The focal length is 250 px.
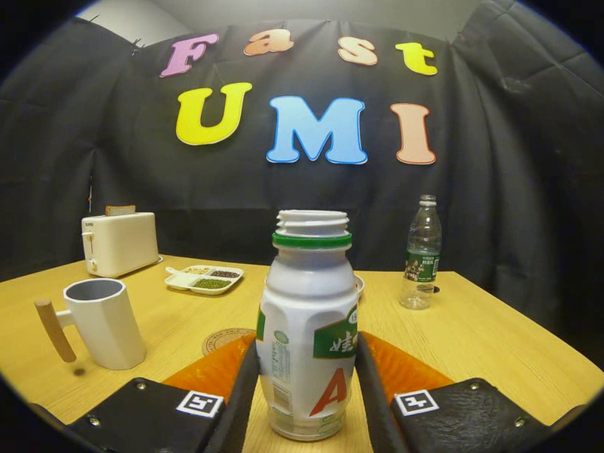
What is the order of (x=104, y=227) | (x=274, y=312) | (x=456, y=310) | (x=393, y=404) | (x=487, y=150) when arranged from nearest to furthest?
(x=393, y=404)
(x=274, y=312)
(x=456, y=310)
(x=104, y=227)
(x=487, y=150)

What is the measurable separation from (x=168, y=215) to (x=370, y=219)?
0.81 m

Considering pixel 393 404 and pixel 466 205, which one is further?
pixel 466 205

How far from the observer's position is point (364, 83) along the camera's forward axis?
0.80m

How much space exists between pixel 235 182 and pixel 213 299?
22.43 inches

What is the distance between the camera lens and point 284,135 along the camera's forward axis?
849mm

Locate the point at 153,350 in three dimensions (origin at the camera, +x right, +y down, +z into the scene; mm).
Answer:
(-201, 184, 243)

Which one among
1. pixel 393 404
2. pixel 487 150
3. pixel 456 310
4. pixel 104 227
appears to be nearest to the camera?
pixel 393 404

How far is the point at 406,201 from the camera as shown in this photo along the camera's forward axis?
83.3cm

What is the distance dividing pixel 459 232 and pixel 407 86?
2.338 feet

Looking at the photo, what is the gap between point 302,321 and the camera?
10.0 centimetres

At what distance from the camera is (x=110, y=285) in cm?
22.8

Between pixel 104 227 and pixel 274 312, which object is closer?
pixel 274 312

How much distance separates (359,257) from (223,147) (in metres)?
0.71

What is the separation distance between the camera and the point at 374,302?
0.45m

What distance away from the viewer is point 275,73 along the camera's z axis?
2.729ft

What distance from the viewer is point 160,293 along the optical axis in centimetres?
45.2

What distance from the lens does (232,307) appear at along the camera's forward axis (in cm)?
42.1

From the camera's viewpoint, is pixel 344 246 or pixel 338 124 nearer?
pixel 344 246

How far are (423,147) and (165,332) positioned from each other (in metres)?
0.99

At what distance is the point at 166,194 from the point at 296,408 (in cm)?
104.2

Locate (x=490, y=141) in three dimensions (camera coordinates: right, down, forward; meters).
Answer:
(0.736, -0.402, 0.710)

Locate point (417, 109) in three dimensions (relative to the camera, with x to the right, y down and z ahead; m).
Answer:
(0.447, -0.538, 0.792)
